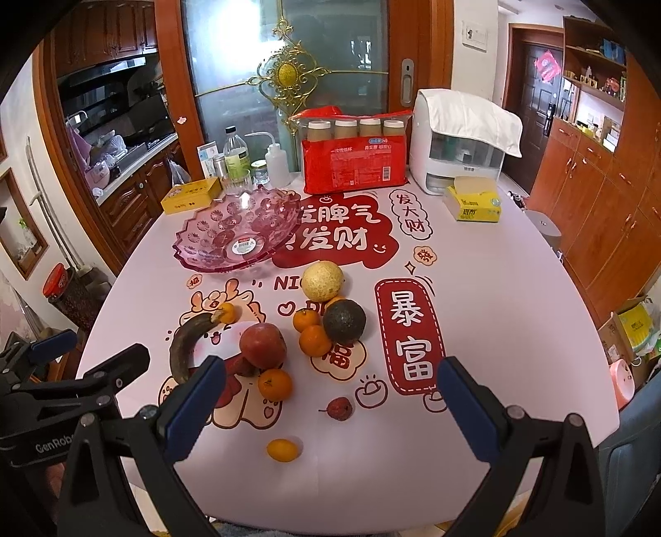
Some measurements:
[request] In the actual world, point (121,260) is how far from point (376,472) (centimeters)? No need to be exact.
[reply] 153
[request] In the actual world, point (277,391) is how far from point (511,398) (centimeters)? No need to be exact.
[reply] 34
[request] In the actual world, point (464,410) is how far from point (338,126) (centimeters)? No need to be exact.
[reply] 62
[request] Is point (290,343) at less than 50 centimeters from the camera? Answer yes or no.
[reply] Yes.
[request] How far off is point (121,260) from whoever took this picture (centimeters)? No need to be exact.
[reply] 106
